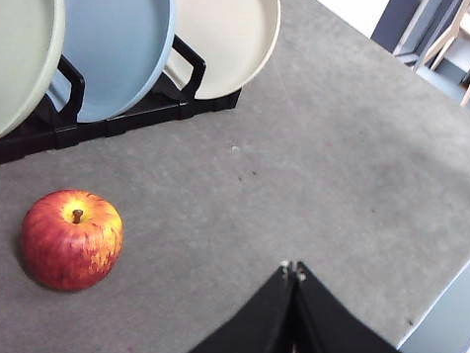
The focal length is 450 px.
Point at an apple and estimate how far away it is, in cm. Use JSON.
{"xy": [71, 238], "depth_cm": 33.6}
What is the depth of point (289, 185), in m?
0.57
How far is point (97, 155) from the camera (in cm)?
48.3
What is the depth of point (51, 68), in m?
0.36
